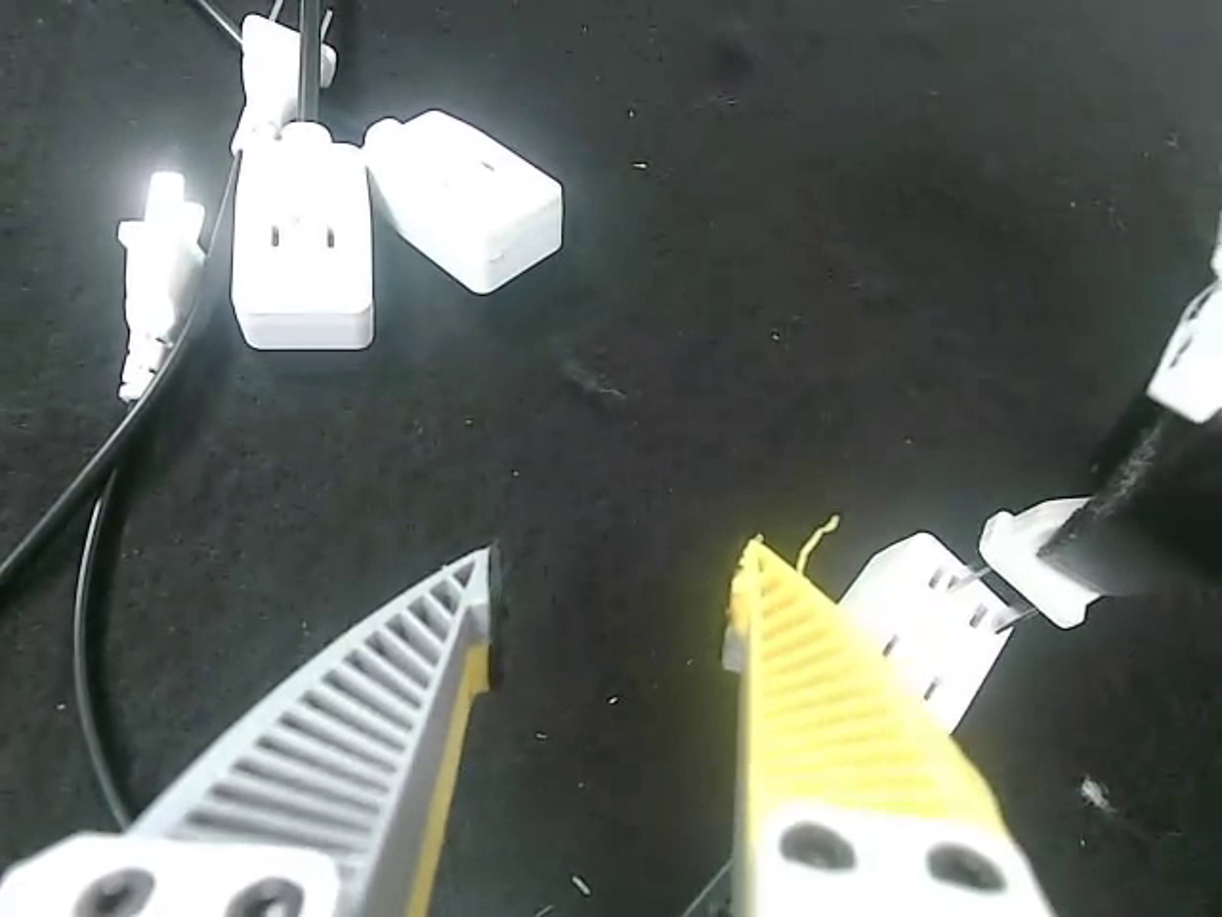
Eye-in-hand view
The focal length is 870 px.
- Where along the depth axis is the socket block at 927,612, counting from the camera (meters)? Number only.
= 0.187
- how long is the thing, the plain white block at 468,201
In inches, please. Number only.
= 2.3
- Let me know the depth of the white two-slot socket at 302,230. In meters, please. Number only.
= 0.210
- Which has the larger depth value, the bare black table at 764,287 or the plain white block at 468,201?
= bare black table
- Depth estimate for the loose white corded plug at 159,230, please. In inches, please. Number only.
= 8.0
